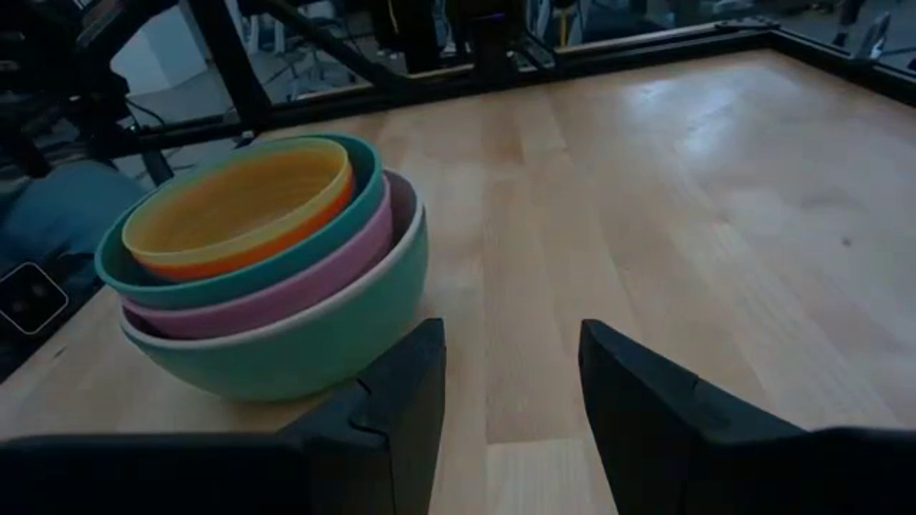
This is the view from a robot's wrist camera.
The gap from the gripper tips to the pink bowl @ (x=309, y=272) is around 4.9 in.
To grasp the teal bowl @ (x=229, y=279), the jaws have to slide left.
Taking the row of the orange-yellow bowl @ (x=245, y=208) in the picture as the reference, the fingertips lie below it.
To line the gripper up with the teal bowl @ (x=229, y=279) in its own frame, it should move 4.3 in to the left and 0.8 in down.
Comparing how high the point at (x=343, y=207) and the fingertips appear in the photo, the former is higher.
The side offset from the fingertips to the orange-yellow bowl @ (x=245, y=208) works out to 5.9 in to the left.
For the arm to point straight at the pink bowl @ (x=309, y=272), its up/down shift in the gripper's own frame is 0.9 in down.
